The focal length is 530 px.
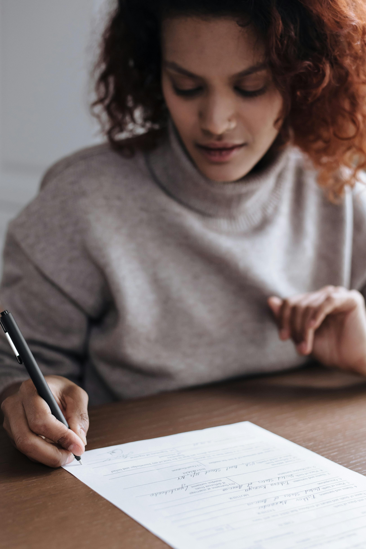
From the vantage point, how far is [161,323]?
905 mm

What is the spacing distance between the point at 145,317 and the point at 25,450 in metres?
0.38

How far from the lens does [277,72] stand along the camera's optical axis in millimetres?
757

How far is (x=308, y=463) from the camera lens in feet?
1.82

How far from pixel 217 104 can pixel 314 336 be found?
0.43 metres

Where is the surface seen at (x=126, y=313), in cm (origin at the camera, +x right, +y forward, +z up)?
(-9, 86, -6)

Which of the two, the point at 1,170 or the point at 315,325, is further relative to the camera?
the point at 1,170

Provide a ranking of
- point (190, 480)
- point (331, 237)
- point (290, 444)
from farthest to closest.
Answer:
point (331, 237), point (290, 444), point (190, 480)

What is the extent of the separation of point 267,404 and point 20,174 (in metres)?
1.51

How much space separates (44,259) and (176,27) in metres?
0.40

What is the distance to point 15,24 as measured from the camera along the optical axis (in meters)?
1.86

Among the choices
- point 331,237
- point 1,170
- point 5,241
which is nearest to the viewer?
point 5,241

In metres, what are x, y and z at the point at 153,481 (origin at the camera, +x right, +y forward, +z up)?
(-0.03, 0.51, -0.20)

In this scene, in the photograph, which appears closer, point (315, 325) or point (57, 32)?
point (315, 325)

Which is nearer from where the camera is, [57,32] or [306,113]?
[306,113]

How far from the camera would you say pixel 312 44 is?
0.77 meters

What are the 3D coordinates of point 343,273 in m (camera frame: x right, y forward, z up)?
(0.32, 1.04, 0.00)

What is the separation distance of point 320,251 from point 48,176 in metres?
0.55

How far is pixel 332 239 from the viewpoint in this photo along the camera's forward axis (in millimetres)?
1048

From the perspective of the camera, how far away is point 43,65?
5.68 feet

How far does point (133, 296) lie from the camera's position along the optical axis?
0.87 m

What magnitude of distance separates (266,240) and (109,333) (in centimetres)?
33

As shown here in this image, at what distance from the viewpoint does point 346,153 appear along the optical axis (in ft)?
3.28
